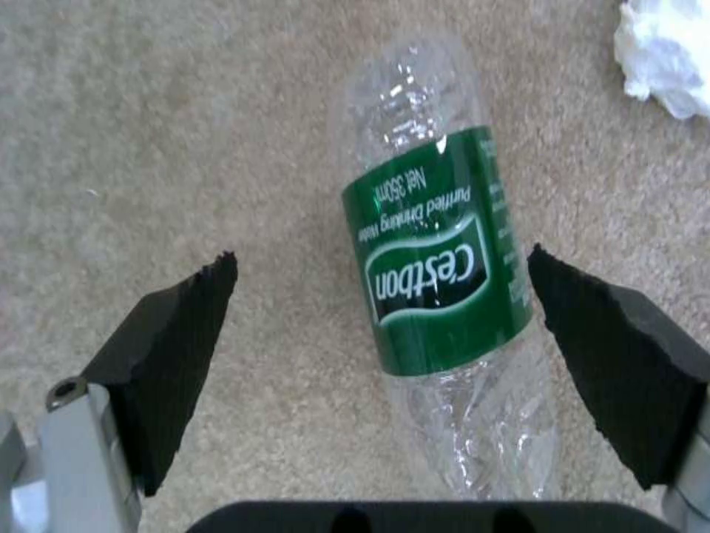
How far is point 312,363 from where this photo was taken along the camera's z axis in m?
0.185

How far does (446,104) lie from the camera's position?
120 millimetres

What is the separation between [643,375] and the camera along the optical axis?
8.1 cm

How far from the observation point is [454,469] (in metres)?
0.130

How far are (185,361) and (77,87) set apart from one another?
0.184 m

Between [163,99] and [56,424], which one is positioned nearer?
[56,424]

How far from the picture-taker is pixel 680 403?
7.2cm

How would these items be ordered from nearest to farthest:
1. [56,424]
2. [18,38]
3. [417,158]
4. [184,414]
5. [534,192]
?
[56,424], [184,414], [417,158], [534,192], [18,38]

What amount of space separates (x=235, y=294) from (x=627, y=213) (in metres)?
0.196

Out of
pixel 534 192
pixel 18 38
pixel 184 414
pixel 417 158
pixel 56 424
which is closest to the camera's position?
pixel 56 424

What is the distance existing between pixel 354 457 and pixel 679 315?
16.2cm

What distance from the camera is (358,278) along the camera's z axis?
0.602 feet

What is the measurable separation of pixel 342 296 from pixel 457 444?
79 millimetres

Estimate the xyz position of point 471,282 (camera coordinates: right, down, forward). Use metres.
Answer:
(0.038, 0.004, 0.118)

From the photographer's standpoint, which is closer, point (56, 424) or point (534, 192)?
point (56, 424)

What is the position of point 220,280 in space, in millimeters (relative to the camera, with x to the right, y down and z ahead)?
(-44, 4, 116)

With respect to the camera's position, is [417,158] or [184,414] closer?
[184,414]

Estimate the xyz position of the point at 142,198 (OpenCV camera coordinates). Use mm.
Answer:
(-117, -27, 196)

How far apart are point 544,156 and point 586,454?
0.109 metres

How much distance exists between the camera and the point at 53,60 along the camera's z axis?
0.203 metres

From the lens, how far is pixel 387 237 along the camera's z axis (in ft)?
0.407

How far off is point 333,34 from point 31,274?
19.7cm

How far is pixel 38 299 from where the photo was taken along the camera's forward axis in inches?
7.93
